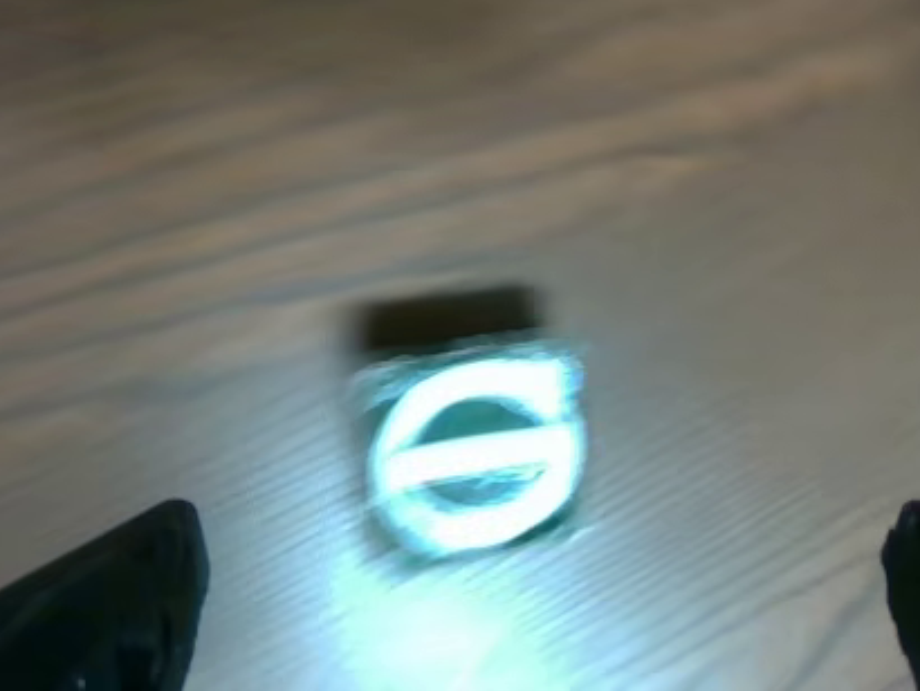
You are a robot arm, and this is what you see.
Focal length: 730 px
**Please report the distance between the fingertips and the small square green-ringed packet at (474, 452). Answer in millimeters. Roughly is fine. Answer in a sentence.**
The distance from the fingertips to the small square green-ringed packet at (474, 452) is 147 mm.

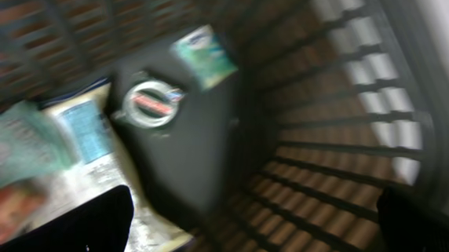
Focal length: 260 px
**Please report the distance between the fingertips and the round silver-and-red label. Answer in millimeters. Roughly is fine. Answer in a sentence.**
The distance from the fingertips to the round silver-and-red label is 283 mm.

